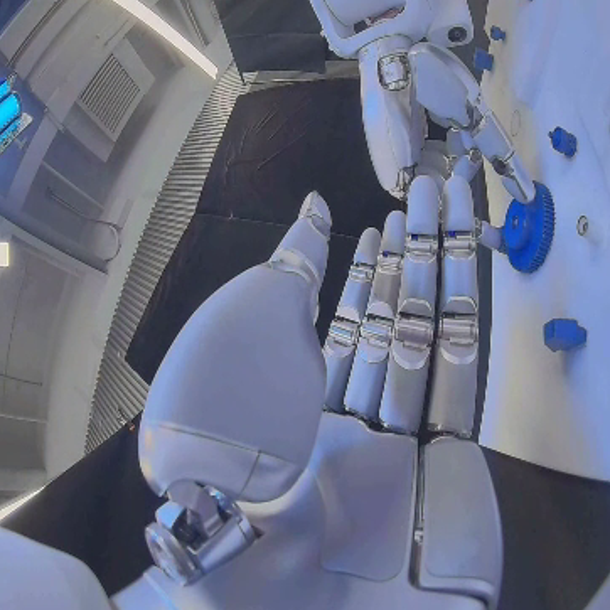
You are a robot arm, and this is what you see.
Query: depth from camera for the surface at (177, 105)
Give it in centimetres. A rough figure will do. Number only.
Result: 136
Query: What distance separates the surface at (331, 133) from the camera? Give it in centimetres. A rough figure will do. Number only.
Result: 83
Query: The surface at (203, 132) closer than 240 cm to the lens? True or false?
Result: True
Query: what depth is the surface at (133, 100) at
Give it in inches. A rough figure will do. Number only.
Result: 48
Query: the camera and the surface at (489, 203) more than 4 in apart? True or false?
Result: True
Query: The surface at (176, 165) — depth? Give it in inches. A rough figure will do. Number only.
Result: 50
